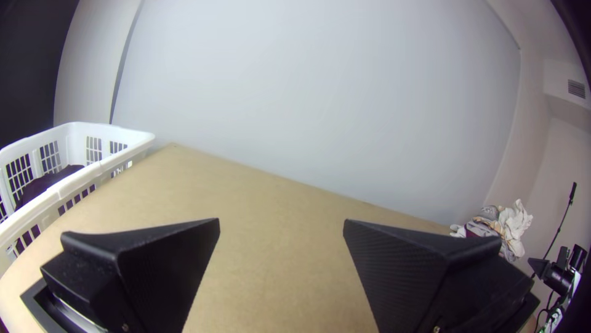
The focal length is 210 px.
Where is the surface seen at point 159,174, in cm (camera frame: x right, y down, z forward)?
(-23.3, 0.8, 36.1)

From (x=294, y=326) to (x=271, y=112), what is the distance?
0.57 metres

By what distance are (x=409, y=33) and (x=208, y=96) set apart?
0.73 meters

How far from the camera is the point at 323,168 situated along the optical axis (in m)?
0.69

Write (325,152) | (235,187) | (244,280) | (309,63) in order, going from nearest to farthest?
(244,280) → (235,187) → (309,63) → (325,152)

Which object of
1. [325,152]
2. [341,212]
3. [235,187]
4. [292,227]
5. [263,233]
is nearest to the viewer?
[263,233]

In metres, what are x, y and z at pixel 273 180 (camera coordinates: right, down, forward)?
(-0.018, 0.025, 0.520)

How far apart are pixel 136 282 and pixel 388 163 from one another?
77.2 centimetres

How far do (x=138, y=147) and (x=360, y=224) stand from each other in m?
0.44

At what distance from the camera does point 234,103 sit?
625 millimetres

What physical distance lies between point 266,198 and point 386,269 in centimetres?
37.0

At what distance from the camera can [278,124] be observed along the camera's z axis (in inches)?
25.41

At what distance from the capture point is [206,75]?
0.60 m

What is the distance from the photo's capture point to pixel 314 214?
1.418 feet

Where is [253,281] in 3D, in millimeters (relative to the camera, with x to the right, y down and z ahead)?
(-32, 131, 225)

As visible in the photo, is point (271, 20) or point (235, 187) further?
point (271, 20)

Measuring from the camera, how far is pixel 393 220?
0.54 m

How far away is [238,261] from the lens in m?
0.25

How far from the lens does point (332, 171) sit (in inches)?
27.31

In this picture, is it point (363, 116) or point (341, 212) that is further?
point (363, 116)

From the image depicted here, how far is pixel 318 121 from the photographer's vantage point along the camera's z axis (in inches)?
25.31

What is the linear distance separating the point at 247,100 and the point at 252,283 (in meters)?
0.53

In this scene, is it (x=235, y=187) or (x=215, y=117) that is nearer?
(x=235, y=187)
